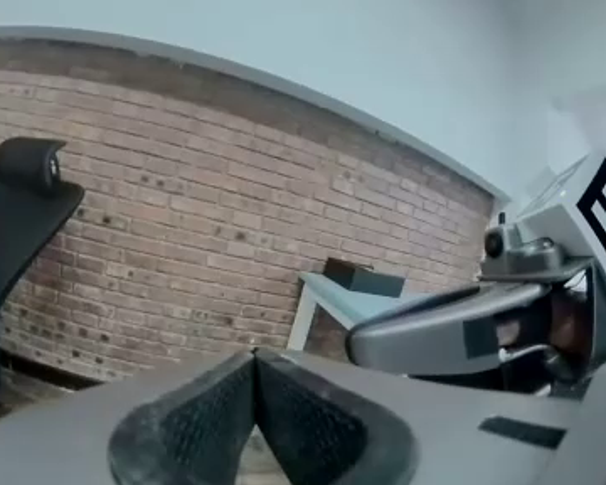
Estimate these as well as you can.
The additional distance from the camera to the spot at 143,90, beyond the spot at 371,374, is 0.657m.
Checking the spot at 329,7 against the spot at 416,174, the farther from the camera turns out to be the spot at 416,174.
How much farther the spot at 90,250 is than the spot at 27,204 from the camera: 0.293m.
From where the picture was taken, the spot at 352,132 is about 1.096m away.
Straight-line distance, the spot at 27,204 to the spot at 143,90: 0.592m.
